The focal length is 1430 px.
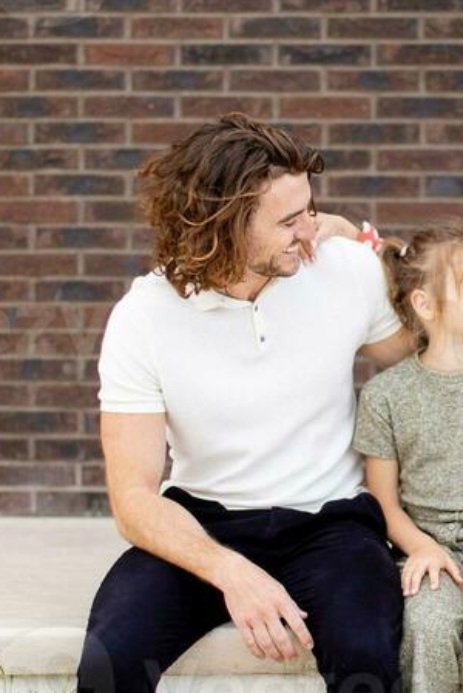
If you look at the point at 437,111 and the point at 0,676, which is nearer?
the point at 0,676

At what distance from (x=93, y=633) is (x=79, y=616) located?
0.96 feet

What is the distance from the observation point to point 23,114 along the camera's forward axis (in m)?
4.12

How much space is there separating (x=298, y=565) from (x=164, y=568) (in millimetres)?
263

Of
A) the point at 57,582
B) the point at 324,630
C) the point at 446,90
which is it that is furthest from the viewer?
the point at 446,90

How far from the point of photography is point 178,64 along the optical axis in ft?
13.4

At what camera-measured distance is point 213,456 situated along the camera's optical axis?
2.95m

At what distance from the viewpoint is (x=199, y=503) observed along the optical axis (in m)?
2.97

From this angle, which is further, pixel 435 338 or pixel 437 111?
pixel 437 111

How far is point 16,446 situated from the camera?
13.6 feet

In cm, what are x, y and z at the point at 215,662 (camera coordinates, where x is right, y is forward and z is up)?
(-3, 276, -61)

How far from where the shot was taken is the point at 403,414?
2.93m

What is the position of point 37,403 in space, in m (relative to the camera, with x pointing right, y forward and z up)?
(-0.55, 4.15, -0.16)

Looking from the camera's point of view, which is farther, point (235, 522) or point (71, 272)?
point (71, 272)

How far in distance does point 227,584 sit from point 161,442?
1.16 ft

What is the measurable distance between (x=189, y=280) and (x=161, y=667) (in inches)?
29.9

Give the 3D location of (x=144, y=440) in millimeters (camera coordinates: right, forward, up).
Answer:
(-172, 2866, -187)

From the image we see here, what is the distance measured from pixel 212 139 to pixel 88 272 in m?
1.31

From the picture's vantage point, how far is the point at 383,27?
4.02 m

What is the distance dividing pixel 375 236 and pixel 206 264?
51 cm

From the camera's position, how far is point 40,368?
4.14m

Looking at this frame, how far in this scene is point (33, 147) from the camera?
13.5ft

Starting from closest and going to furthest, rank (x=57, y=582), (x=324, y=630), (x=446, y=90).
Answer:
(x=324, y=630)
(x=57, y=582)
(x=446, y=90)
